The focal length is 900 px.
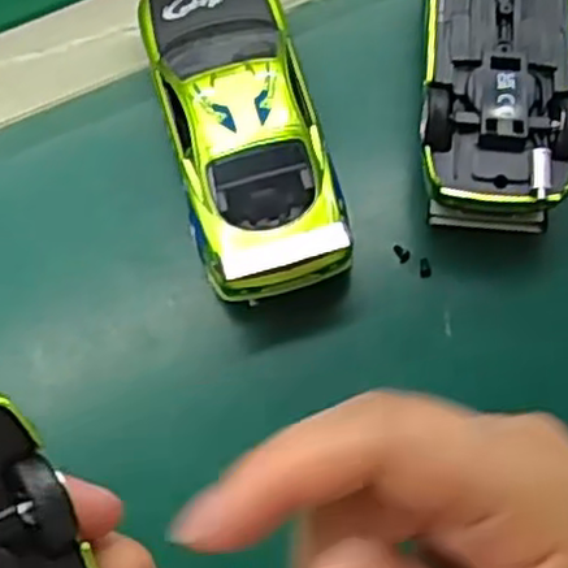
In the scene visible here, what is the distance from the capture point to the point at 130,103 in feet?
1.148

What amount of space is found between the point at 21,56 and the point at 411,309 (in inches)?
7.11

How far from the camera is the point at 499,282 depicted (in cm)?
32.0

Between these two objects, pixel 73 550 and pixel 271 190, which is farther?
pixel 271 190

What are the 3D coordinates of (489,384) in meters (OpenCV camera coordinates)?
(0.072, 0.035, 0.311)

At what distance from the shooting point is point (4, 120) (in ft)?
1.147

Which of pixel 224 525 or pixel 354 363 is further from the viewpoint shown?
pixel 354 363

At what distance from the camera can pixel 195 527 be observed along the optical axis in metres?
0.176

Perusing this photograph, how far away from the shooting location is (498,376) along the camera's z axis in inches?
12.24

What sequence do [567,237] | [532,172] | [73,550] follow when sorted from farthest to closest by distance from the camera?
1. [567,237]
2. [532,172]
3. [73,550]

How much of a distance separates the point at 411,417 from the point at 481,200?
0.460 feet

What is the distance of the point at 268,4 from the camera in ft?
1.066

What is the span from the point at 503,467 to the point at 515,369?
0.146 meters

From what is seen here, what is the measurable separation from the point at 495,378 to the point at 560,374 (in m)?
0.023

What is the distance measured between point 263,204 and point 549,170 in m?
0.096

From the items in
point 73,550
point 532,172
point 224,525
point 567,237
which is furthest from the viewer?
point 567,237

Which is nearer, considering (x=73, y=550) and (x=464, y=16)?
(x=73, y=550)

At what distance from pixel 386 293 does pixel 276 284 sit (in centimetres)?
4.3

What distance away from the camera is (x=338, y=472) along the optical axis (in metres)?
0.172

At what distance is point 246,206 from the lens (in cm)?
30.7

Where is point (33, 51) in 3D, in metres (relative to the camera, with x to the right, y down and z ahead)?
(-0.098, -0.091, 0.356)

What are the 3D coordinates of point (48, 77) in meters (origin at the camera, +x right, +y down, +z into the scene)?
(-0.091, -0.080, 0.354)

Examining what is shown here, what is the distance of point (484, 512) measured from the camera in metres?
0.170
